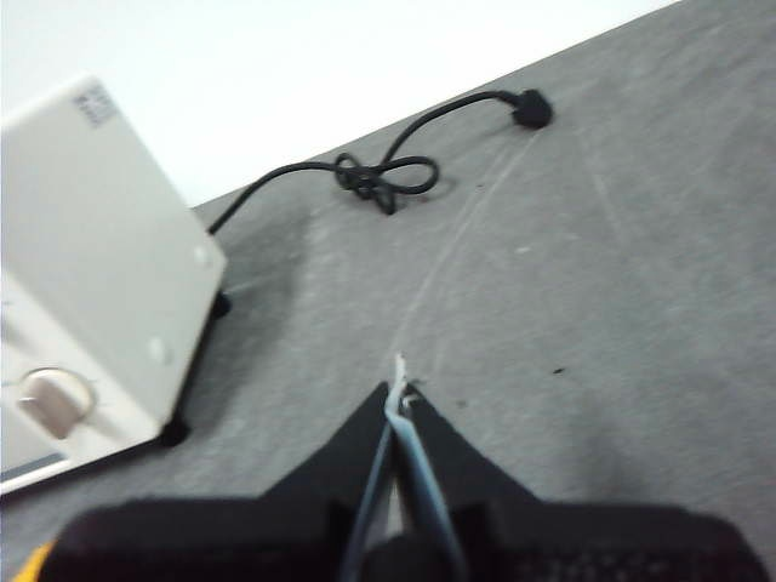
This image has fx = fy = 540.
The forward offset of the cream-white boxy toaster oven seen at <114, 269> from the gripper's fingertips along the approach axis is 0.19 metres.
To center on the cream-white boxy toaster oven seen at <114, 269>, the arm must translate left.
